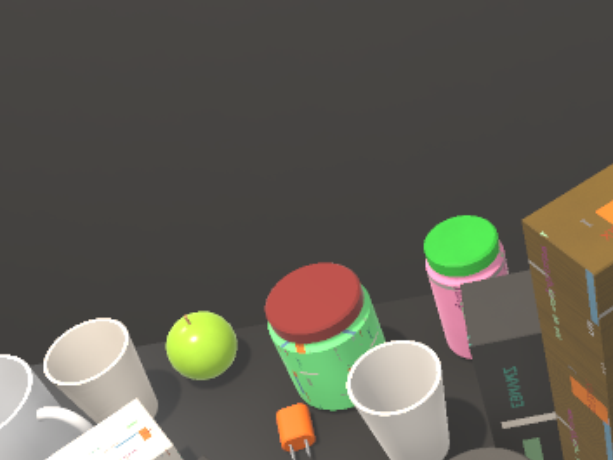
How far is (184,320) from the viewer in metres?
0.836

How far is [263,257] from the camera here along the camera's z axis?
4.156 ft

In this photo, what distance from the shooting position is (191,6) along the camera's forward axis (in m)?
1.042

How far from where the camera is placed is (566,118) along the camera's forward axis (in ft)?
3.602

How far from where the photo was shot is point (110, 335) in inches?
32.65

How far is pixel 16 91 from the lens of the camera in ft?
3.688

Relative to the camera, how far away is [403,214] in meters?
1.205

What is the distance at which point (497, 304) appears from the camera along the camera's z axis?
0.571 meters

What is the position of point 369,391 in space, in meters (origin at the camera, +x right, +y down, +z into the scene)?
(0.047, 0.122, 0.706)

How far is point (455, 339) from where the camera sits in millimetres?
763
